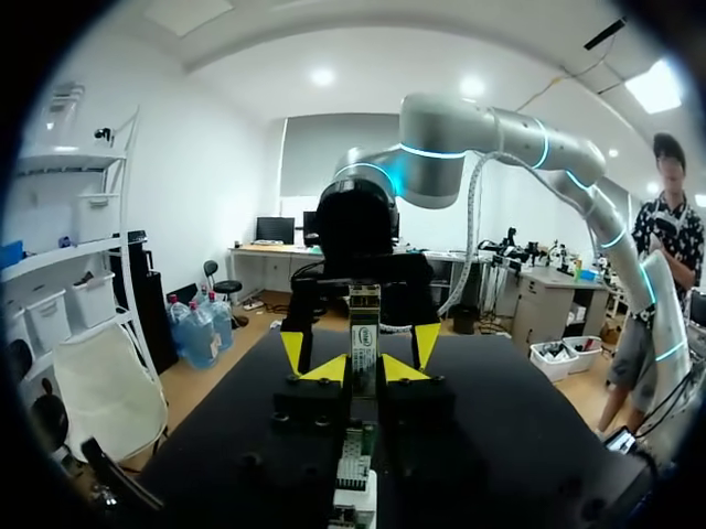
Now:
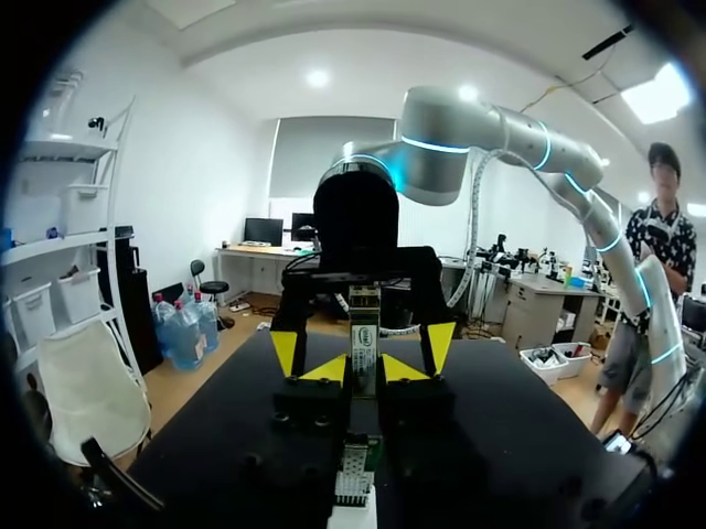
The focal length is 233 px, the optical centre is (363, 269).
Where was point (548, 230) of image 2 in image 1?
[558, 223]
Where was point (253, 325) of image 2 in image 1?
[266, 323]
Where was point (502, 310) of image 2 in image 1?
[513, 304]
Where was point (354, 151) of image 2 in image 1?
[357, 159]
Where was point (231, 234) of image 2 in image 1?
[243, 233]
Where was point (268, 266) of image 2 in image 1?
[281, 264]
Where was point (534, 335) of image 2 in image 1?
[545, 329]
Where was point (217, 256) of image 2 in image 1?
[230, 256]
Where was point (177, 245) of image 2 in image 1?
[189, 246]
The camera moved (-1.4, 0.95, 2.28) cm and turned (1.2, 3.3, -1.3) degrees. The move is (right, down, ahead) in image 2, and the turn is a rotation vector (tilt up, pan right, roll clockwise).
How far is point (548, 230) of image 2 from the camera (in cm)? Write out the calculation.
Same point in image 1: (558, 223)
Lens distortion: too large to triangulate
Depth by eye ~ 255.6 cm
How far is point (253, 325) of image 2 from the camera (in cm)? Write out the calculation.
Same point in image 1: (266, 323)
Lens distortion: too large to triangulate
Depth by eye ~ 217.8 cm
